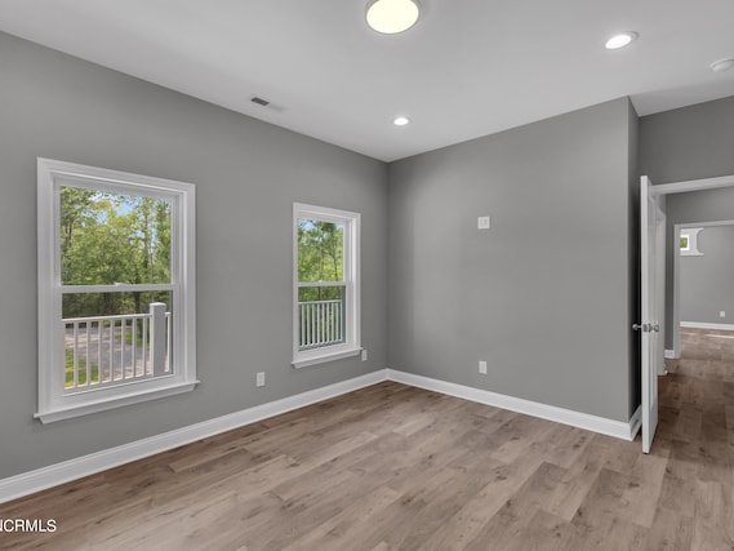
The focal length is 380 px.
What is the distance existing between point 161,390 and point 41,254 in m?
1.17

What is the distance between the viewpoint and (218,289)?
10.1ft

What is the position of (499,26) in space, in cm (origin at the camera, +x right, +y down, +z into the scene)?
(73, -138, 214)

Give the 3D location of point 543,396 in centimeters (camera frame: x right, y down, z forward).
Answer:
(158, 109, 349)

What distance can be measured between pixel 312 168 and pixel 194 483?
2.86 metres

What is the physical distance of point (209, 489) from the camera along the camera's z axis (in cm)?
226

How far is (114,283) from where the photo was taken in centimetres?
259

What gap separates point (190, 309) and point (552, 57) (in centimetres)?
305

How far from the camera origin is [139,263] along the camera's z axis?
2722mm

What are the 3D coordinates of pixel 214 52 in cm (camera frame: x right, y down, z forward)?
(-95, -139, 234)

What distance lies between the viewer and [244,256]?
3.25 meters

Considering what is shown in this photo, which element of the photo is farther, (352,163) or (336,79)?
(352,163)

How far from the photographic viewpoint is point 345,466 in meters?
2.58

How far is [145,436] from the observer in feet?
8.66

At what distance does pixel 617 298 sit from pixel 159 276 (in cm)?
357

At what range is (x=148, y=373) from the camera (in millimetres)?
2774

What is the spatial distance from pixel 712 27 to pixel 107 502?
4.30m

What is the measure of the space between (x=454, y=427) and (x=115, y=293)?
283 cm

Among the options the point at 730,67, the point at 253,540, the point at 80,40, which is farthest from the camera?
the point at 730,67

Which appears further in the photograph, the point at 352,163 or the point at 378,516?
the point at 352,163

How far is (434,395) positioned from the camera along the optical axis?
4.10 m

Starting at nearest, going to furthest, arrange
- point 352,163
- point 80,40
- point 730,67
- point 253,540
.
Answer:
point 253,540 < point 80,40 < point 730,67 < point 352,163

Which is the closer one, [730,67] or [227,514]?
[227,514]
